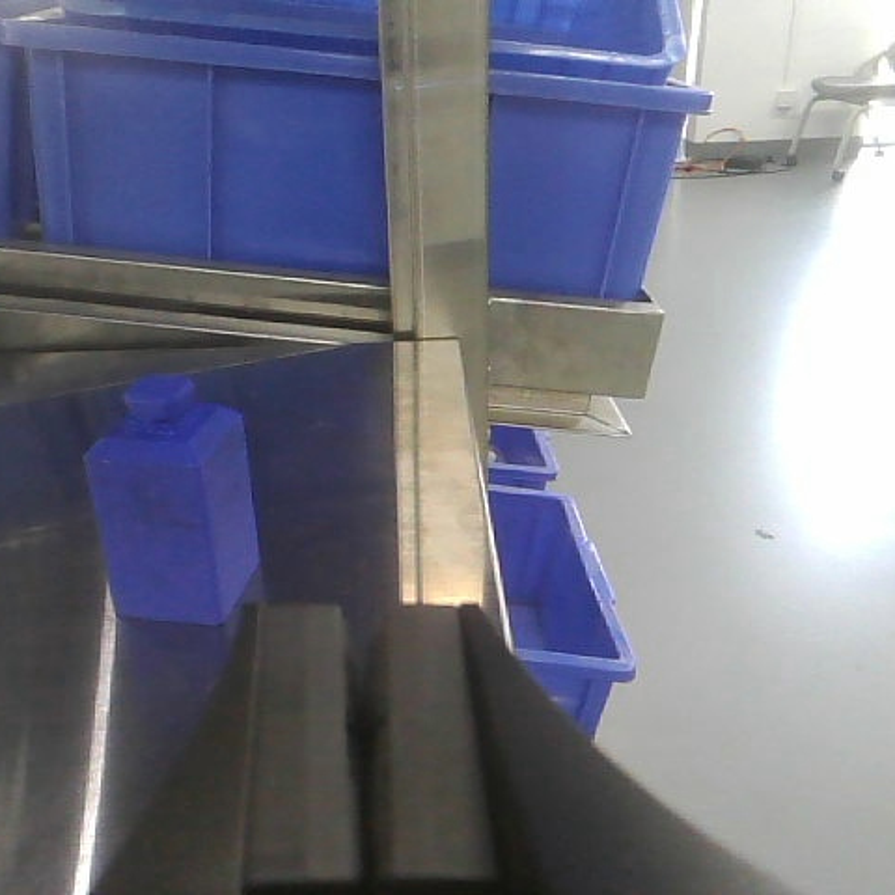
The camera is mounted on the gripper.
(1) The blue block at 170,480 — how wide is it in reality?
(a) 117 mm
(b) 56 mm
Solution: b
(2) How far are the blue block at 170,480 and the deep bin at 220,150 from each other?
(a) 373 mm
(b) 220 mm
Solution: a
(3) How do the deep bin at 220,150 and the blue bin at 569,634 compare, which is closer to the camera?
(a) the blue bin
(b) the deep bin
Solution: b
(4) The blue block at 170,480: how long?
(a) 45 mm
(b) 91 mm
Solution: b
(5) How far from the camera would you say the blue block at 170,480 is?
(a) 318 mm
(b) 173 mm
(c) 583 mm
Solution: a
